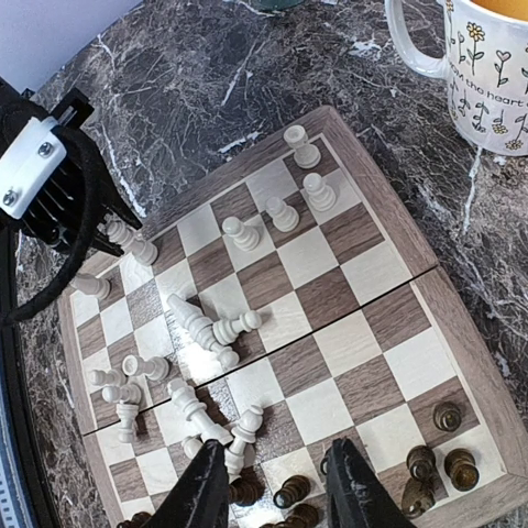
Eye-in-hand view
### How far is the mug at x=516, y=66 from the end of the gripper fingers?
~0.198m

